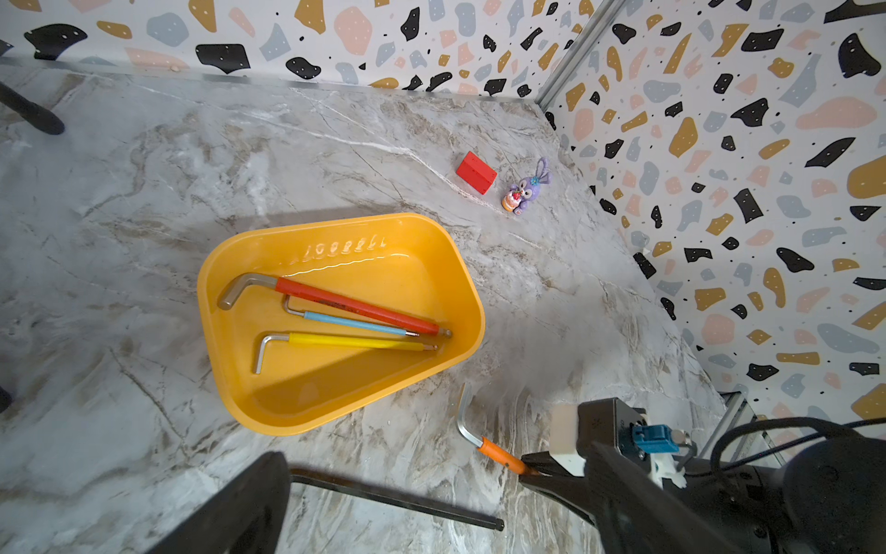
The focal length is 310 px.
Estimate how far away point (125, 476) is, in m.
0.223
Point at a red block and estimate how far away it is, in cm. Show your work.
Pixel: (475, 171)
Opposite edges: (462, 161), (491, 185)
Size in pixels = √((491 - 462)² + (185 - 161)²) = 38 px
Physical size ≈ 5.7 cm
Distance from the camera = focal length · physical size / size in pixels = 310 · 5.7 / 38 = 46.5 cm
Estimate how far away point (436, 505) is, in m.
0.299
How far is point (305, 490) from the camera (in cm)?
26.3
